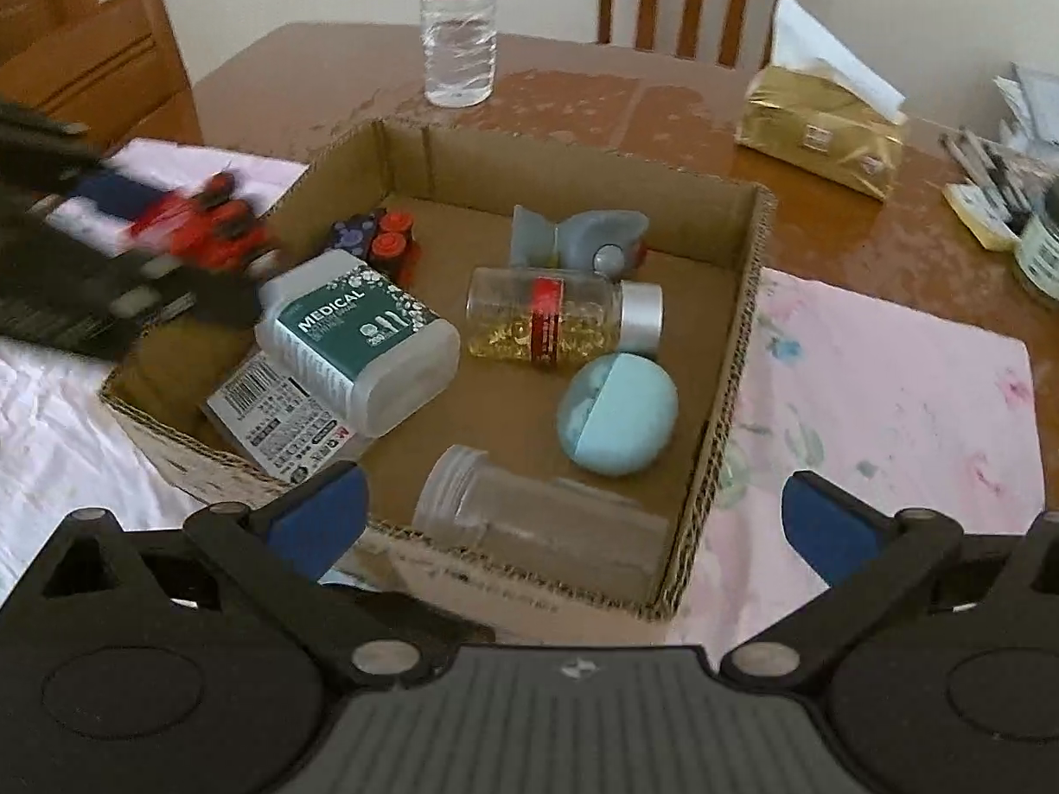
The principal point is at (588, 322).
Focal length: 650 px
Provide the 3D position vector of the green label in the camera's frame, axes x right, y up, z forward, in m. -0.099, 0.001, 0.271
